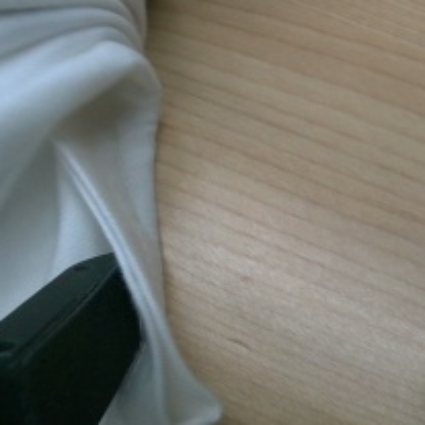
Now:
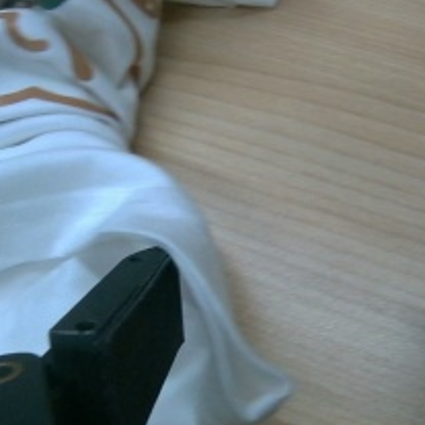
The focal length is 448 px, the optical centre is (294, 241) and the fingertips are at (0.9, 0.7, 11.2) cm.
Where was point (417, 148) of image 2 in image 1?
out of view
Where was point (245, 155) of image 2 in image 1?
[301, 135]
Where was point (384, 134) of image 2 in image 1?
out of view
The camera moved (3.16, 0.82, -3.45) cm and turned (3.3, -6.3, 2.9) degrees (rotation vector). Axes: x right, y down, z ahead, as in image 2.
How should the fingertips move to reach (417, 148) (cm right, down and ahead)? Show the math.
Same point in image 1: out of view, so can't triangulate
Estimated depth ≈ 15.1 cm
Right of the camera = (x − centre x) × depth / focal length = (417 − 294) × 15.1 / 448 = 4.1 cm
Down from the camera = (y − centre y) × depth / focal length = (148 − 241) × 15.1 / 448 = -3.1 cm
Offset = (right, down, depth) − fingertips = (4.1, -3.1, 15.1) − (0.9, 0.7, 11.2) = (3.2, -3.8, 3.9) cm
Would the fingertips close on that exact spot? no
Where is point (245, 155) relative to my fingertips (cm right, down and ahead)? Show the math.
Same point in image 1: (301, 135)
Lens distortion: small
Corrected for the turn = (301, 135) rotated by (-3.3, 6.3, -2.9) degrees = (345, 160)
Disparity in x = 345 − 245 = 100 px
Pixels from centre = 345 − 294 = 51 px
Depth = (focal length × move right − pixels from centre × move ahead) / disparity = (448 × 3.16 − 51 × (-3.45)) / 100 = (1415.68 − (-175.95)) / 100 = 1591.63 / 100 = 15.9 cm
Right of the camera = (x − centre x) × depth / focal length = (245 − 294) × 15.9 / 448 = -1.7 cm
Down from the camera = (y − centre y) × depth / focal length = (155 − 241) × 15.9 / 448 = -3.1 cm
Offset = (right, down, depth) − fingertips = (-1.7, -3.1, 15.9) − (0.9, 0.7, 11.2) = (-2.6, -3.8, 4.7) cm
Would the fingertips close on that exact spot? no
